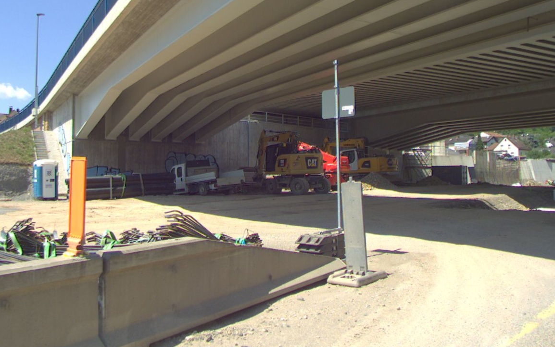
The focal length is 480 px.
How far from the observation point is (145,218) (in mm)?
16489

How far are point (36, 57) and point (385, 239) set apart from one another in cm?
3827

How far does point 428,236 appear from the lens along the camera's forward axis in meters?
10.2

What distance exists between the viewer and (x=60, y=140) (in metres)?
33.0

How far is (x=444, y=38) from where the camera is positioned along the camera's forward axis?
18.8 metres

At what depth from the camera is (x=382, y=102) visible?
43.4 m

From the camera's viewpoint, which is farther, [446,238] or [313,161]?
[313,161]

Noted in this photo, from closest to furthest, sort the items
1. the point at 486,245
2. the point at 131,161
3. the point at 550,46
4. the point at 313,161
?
the point at 486,245, the point at 550,46, the point at 313,161, the point at 131,161

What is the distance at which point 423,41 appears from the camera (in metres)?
17.0

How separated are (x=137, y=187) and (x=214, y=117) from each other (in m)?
7.22

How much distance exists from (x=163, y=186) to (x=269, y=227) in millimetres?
16213

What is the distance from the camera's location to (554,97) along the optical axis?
37118 millimetres

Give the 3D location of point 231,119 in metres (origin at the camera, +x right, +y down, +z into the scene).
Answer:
(-3.19, -3.54, 32.06)

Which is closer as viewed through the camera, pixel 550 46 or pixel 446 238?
pixel 446 238

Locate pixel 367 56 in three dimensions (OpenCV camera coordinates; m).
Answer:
(3.35, -4.31, 18.81)

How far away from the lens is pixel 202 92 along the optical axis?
1083 inches

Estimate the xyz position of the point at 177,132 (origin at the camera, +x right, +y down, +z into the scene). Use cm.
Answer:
(-759, -302, 3546)

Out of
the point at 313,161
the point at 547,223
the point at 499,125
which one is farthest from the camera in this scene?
the point at 499,125

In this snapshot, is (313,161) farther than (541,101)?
No

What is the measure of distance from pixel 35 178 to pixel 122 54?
10.4 meters

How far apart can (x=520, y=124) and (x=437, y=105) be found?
898cm

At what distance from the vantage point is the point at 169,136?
34.9m

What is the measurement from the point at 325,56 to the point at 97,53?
419 inches
